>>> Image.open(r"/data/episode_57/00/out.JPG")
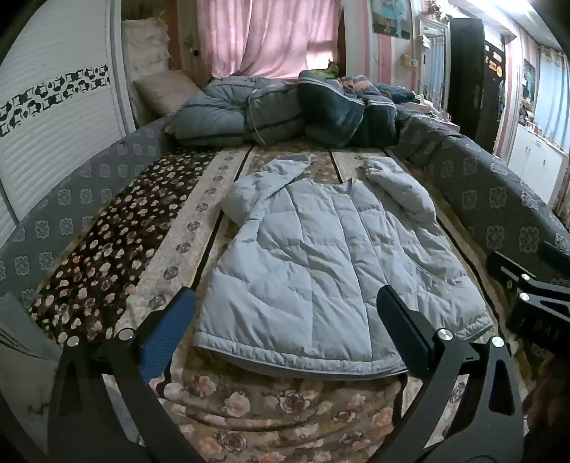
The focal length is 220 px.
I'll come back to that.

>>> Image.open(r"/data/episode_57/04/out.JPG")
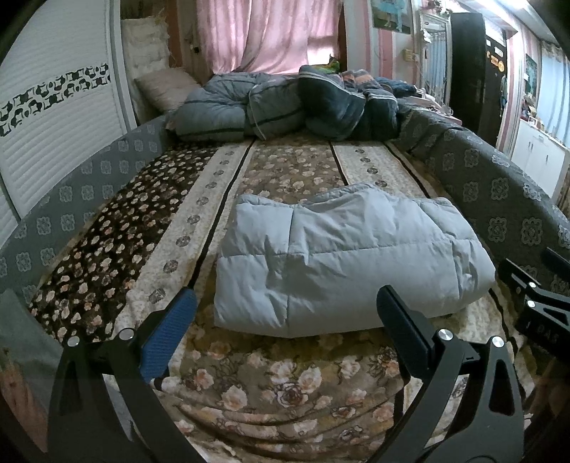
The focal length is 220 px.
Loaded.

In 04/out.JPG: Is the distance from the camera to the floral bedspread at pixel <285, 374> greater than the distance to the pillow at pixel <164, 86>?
No.
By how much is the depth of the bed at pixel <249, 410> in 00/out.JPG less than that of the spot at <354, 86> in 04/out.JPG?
922 mm.
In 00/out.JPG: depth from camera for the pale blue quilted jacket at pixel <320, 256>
Around 466 mm.
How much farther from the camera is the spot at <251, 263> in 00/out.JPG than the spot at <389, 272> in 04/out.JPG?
130 mm.
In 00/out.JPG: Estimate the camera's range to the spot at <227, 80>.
Around 1319 mm.
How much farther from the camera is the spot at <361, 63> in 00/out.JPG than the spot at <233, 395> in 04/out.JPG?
1281 mm.
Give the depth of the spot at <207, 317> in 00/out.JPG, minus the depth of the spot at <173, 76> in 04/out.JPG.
-1016 mm.
